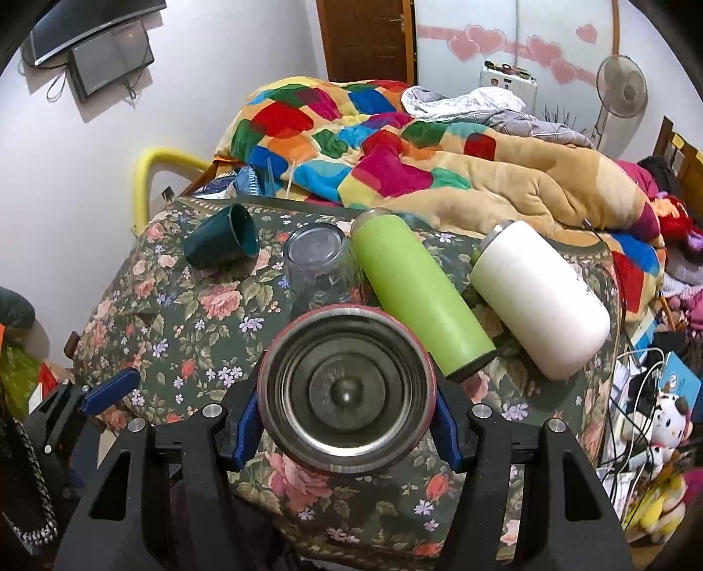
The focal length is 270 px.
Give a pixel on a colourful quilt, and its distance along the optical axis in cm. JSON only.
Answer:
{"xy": [374, 145], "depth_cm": 57.7}

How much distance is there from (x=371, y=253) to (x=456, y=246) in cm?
11.9

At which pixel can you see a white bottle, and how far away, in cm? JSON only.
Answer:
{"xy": [541, 299], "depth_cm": 17.1}

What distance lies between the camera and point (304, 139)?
61.2 cm

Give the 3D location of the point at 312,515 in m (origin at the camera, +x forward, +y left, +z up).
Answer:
(0.169, 0.026, -0.189)

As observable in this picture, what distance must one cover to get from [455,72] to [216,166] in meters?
1.739

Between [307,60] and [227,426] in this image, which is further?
[307,60]

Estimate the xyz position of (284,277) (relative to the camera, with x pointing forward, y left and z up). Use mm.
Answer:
(306, 68, 15)

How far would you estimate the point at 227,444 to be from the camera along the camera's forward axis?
0.207 ft

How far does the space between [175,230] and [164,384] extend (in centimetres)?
38.6

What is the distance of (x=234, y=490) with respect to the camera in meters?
0.187

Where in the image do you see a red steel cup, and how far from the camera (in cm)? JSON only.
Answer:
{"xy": [347, 395], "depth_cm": 8.5}

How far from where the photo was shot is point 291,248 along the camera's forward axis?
0.220 m

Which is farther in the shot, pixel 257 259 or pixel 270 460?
pixel 257 259

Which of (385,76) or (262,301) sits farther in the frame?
(385,76)

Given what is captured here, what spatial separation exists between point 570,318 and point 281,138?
68.6cm

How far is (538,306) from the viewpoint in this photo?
6.81 inches

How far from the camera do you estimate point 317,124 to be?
0.661 metres

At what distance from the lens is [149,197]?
1.048 m

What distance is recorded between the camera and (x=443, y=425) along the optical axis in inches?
2.91

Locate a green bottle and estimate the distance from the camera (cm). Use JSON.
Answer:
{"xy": [418, 294], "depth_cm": 20.7}
